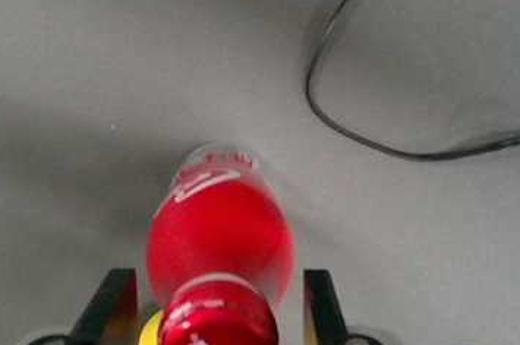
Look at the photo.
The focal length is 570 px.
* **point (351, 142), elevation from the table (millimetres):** 0
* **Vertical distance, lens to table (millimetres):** 296
